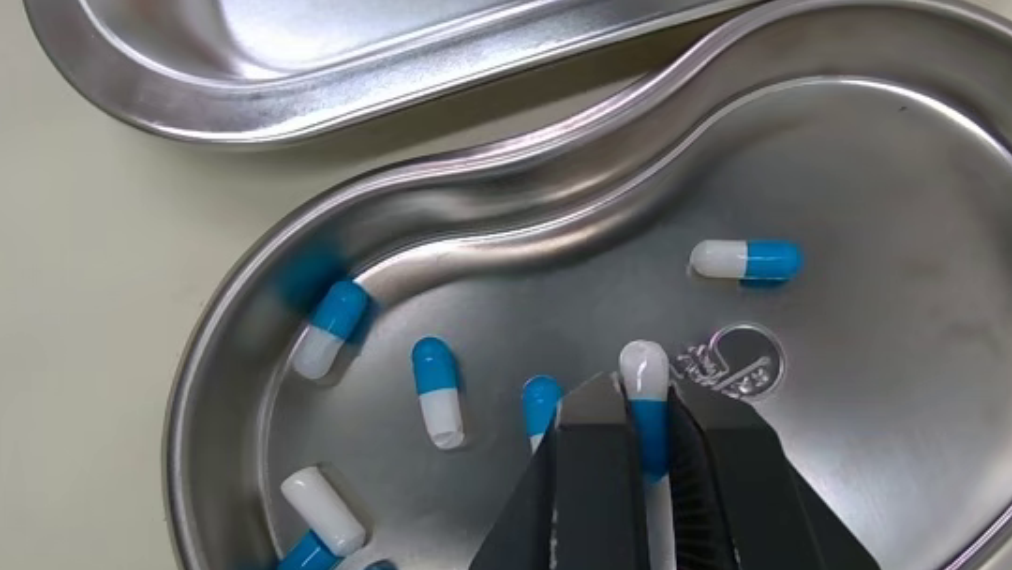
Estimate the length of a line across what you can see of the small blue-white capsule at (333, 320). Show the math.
Physical size ≈ 2.0 cm
Endpoints: (300, 374), (356, 285)
Size in pixels = √((356 - 300)² + (374 - 285)²) = 105 px
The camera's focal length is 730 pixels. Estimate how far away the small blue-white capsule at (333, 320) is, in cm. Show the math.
Distance from the camera = focal length · physical size / size in pixels = 730 · 2.0 / 105 = 13.9 cm
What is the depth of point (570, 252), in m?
0.15
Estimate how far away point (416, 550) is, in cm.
13.7
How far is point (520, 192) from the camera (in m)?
0.14
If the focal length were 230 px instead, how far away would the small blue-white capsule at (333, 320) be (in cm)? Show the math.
Distance from the camera = focal length · physical size / size in pixels = 230 · 2.0 / 105 = 4.4 cm
